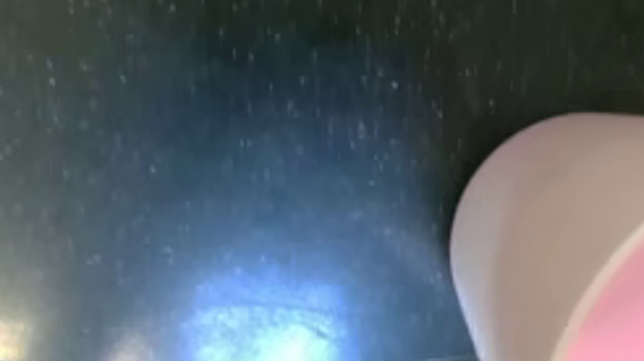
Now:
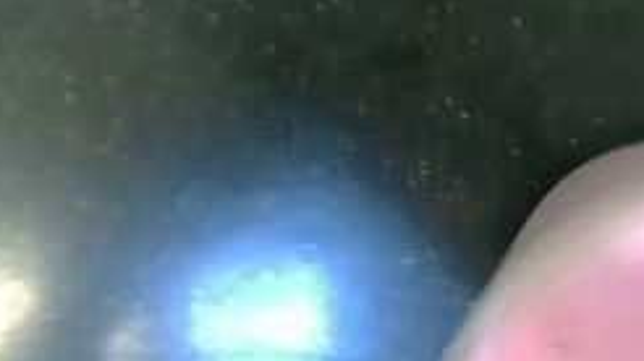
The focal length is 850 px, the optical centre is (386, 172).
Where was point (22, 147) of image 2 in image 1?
[13, 126]
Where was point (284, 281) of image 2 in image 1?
[246, 237]
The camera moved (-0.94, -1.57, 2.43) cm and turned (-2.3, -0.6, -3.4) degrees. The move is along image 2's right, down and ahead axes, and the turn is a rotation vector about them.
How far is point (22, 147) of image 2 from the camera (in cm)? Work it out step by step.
In image 1: (13, 126)
Lens distortion: small
Without the rotation = (13, 126) rotated by (2.3, 0.6, 3.4) degrees = (27, 70)
Parallax in y = 70 − 147 = -77 px
Pixels from centre = 70 − 172 = -102 px
Depth = (focal length × move down − pixels from centre × move ahead) ÷ parallax = (850 × (-1.57) − (-102) × 2.43) ÷ (-77) = (-1334.5 − (-247.86)) ÷ (-77) = -1086.64 ÷ (-77) = 14.1 cm
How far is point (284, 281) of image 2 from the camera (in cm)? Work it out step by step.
In image 1: (246, 237)
Lens distortion: small
Without the rotation = (246, 237) rotated by (2.3, 0.6, 3.4) degrees = (253, 195)
Parallax in y = 195 − 281 = -86 px
Pixels from centre = 195 − 172 = 23 px
Depth = (focal length × move down − pixels from centre × move ahead) ÷ parallax = (850 × (-1.57) − 23 × 2.43) ÷ (-86) = (-1334.5 − 55.89) ÷ (-86) = -1390.39 ÷ (-86) = 16.2 cm
